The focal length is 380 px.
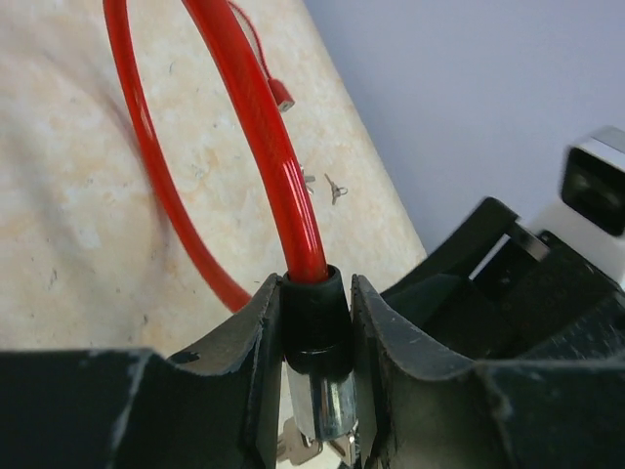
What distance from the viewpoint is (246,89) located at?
0.102 m

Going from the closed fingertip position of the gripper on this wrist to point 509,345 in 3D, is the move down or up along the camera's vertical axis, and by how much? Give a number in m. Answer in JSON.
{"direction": "down", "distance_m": 0.041}

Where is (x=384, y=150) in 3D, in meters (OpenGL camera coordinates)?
(0.128, 0.161, -0.732)

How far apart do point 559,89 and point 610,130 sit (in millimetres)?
500

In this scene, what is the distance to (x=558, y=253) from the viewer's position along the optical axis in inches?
7.93

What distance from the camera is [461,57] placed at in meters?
0.634

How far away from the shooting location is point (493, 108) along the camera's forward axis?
63.7cm

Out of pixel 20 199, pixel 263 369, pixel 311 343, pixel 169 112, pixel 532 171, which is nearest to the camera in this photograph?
pixel 263 369

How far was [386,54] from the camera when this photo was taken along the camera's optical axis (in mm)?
682

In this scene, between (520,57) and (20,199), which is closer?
(20,199)

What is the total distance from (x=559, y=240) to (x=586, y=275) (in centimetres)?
2.7

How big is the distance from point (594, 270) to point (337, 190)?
33.8cm

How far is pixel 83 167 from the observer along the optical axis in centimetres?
22.8

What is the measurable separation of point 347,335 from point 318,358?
0.012 meters

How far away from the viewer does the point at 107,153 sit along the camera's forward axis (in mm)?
245

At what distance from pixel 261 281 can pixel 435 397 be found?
28.1cm

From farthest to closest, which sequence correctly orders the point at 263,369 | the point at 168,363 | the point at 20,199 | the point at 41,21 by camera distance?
the point at 41,21
the point at 20,199
the point at 263,369
the point at 168,363

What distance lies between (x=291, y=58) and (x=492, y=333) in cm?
46.8

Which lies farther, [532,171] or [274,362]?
[532,171]

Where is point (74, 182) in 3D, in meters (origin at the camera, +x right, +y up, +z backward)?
(-0.141, 0.031, -0.220)

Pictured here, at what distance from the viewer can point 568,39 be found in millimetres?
568

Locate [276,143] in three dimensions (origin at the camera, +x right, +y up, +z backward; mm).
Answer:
(-11, 25, -104)

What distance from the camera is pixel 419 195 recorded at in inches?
28.78

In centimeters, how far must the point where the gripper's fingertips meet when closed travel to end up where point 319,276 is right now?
2.9

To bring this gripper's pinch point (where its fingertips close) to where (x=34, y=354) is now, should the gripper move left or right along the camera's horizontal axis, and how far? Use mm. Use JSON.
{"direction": "left", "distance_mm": 27}

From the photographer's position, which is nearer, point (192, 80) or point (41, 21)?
point (41, 21)

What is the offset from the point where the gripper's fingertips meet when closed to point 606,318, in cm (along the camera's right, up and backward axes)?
(12.7, -1.8, -1.8)
